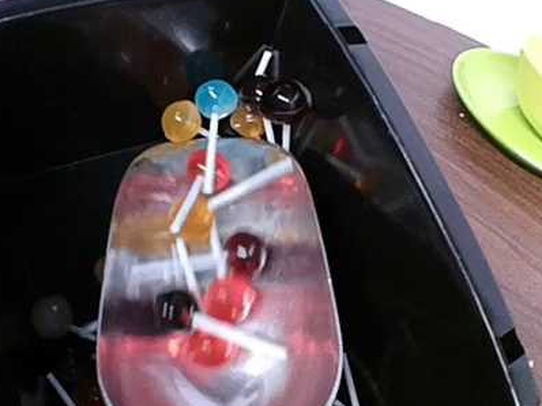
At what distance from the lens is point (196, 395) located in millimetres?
99

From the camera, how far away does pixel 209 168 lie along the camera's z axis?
135 millimetres

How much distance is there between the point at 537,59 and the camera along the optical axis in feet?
0.995

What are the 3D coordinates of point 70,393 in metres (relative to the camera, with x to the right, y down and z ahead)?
(-0.061, 0.058, 0.123)

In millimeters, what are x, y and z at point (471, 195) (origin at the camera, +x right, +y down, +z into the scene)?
(118, -6, 254)

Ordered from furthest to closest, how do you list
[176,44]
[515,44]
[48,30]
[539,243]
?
[515,44] → [539,243] → [176,44] → [48,30]

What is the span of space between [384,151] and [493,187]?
182 millimetres

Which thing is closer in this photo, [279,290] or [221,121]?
[279,290]

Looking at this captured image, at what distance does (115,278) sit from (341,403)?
0.285 feet

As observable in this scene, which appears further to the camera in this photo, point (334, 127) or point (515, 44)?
point (515, 44)

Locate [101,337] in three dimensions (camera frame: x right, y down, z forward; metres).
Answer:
(-0.039, 0.031, 0.099)

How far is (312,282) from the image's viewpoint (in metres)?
0.119

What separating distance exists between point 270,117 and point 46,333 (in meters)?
0.097

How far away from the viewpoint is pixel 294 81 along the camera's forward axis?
5.58 inches

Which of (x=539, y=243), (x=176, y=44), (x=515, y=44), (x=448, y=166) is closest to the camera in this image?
(x=176, y=44)

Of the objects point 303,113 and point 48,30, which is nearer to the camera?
point 48,30

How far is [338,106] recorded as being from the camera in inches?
5.03

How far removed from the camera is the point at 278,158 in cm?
14.2

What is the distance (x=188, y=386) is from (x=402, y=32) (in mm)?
361

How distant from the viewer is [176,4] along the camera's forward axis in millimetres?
118

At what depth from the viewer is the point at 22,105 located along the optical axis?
4.73 inches

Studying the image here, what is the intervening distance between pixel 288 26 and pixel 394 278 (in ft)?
0.267

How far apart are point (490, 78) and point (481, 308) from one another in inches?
11.30
